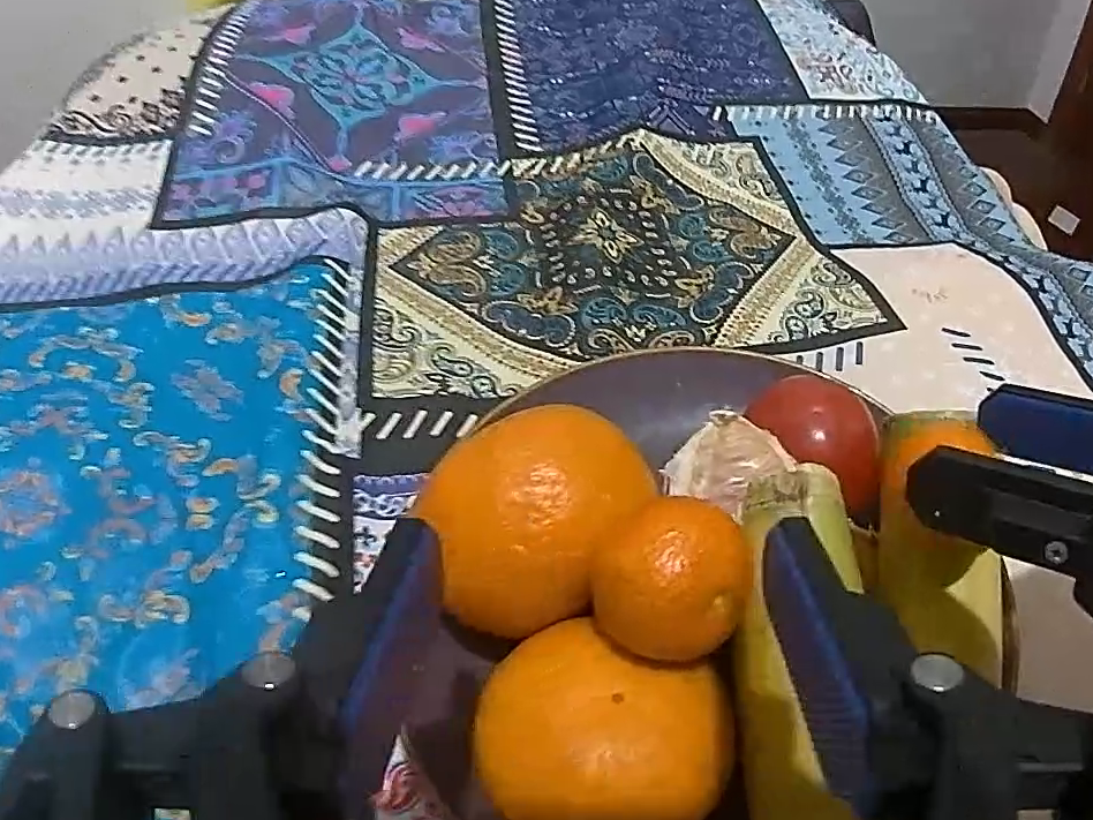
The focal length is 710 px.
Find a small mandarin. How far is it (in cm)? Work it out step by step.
Location: (671, 579)
Endpoints: (596, 557), (741, 600)
Size in pixels = sqrt((741 - 596)^2 + (600 - 557)^2) = 151 px
Real size: about 3.2 cm
Distance from the camera = focal length * real size / size in pixels = 710 * 3.2 / 151 = 15.0 cm
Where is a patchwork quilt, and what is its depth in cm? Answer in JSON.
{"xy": [87, 441], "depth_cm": 21.4}
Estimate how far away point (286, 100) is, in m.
0.364
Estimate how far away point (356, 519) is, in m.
0.217
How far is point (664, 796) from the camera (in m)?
0.133
